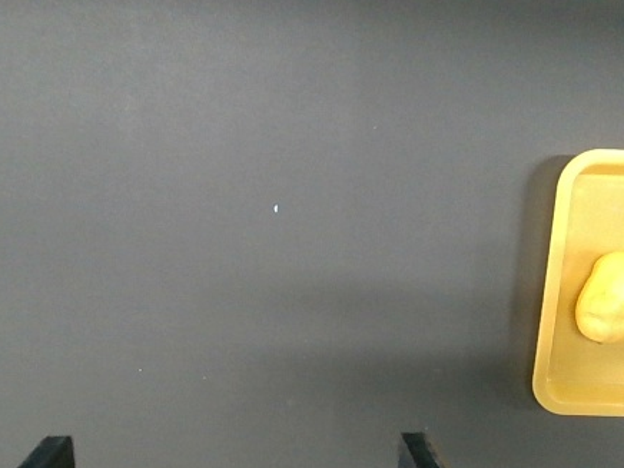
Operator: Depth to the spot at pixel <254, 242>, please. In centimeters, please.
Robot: About 55.3 centimeters
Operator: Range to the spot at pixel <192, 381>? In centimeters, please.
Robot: About 57.0 centimeters
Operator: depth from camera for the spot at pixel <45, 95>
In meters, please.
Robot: About 0.520 meters
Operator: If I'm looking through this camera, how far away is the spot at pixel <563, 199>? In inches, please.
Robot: About 21.1 inches
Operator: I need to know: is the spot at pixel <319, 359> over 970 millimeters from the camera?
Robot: No
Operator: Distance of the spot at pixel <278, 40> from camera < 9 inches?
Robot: No
